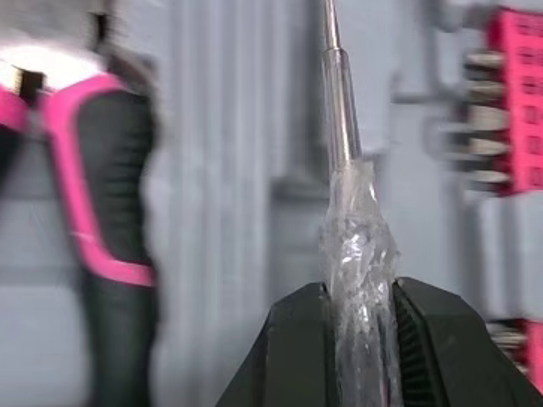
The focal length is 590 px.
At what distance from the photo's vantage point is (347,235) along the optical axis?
0.10 metres

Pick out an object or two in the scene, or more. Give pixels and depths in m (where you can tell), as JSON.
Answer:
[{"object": "clear-handled screwdriver", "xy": [343, 151]}, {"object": "pliers", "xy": [108, 217], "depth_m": 0.121}, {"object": "tool case", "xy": [213, 112], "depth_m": 0.132}]

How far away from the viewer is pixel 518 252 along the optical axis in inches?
5.32

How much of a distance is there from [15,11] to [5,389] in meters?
0.08

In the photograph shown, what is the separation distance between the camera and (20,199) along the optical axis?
128 millimetres

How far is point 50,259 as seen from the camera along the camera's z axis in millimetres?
126

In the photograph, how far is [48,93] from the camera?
0.413 feet

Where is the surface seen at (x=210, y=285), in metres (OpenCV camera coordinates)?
(-0.013, 0.017, 0.124)

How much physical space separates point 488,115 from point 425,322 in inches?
3.33

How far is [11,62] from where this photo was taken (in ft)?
0.42

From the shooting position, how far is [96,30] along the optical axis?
0.436 feet

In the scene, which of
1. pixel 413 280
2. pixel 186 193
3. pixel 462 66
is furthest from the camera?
pixel 462 66

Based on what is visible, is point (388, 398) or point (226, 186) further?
point (226, 186)

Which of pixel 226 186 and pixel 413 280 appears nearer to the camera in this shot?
pixel 413 280

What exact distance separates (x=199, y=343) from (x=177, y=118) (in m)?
0.05

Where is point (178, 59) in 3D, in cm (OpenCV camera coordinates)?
(-2.0, -3.1, 13.4)

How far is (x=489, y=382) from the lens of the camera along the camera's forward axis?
66mm

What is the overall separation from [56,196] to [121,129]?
21mm
